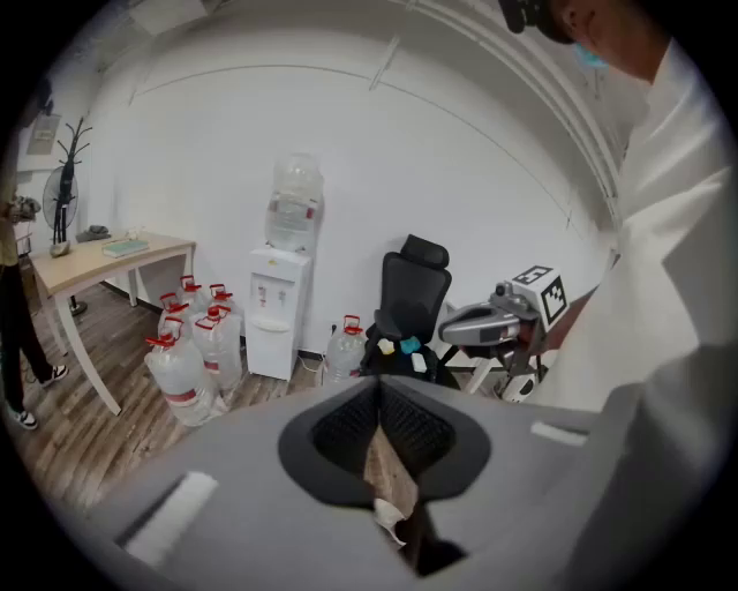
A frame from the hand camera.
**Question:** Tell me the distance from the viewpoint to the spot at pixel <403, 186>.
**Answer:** 38.2 in

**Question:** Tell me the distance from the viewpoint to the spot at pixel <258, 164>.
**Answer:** 31.9 in

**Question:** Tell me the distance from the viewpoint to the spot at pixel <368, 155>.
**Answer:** 34.8 in

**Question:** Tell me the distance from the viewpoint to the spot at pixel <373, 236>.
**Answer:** 42.1 in

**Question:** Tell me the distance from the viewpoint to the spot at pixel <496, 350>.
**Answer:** 9.0 in

